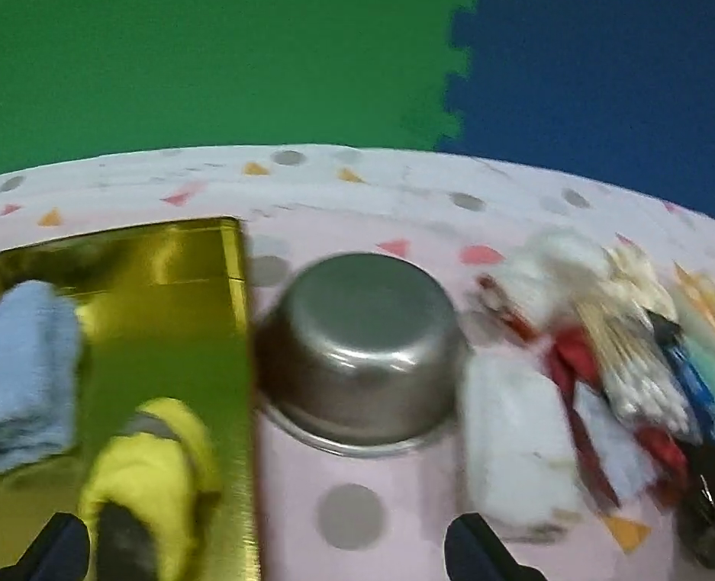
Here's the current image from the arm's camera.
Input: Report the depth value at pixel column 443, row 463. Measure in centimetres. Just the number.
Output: 21.3
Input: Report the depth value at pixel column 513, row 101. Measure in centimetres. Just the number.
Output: 46.5
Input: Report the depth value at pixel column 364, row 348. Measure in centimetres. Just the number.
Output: 21.2
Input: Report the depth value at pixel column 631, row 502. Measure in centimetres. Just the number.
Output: 20.3
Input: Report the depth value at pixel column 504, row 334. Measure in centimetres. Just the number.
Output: 28.8
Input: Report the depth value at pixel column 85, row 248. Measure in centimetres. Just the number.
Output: 25.5
